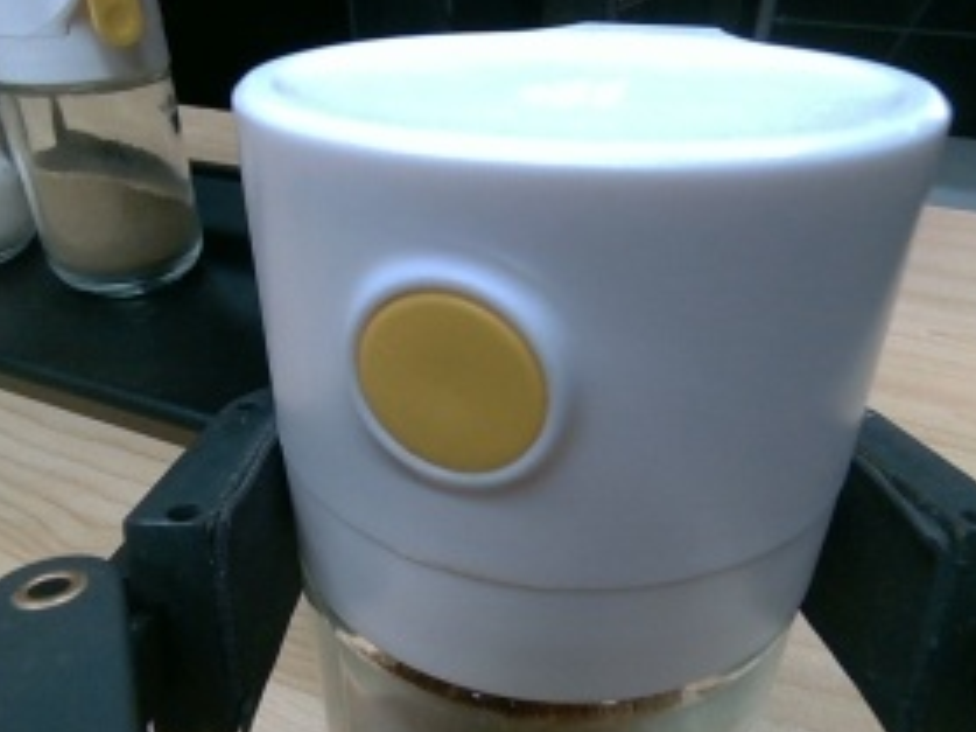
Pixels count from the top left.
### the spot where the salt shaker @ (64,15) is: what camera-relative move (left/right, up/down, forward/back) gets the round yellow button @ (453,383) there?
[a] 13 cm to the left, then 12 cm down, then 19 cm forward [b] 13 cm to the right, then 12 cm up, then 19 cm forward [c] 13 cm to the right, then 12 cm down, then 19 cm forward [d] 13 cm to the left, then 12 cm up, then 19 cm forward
[d] 13 cm to the left, then 12 cm up, then 19 cm forward

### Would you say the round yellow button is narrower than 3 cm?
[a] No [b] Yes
[b] Yes

